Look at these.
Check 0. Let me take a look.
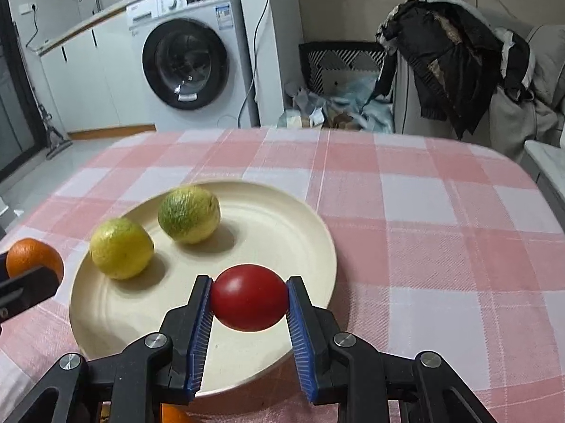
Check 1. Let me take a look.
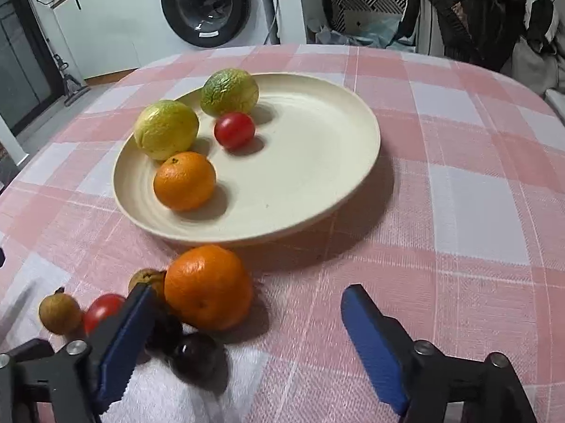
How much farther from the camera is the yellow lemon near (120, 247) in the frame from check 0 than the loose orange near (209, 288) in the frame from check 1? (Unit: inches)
3.3 inches
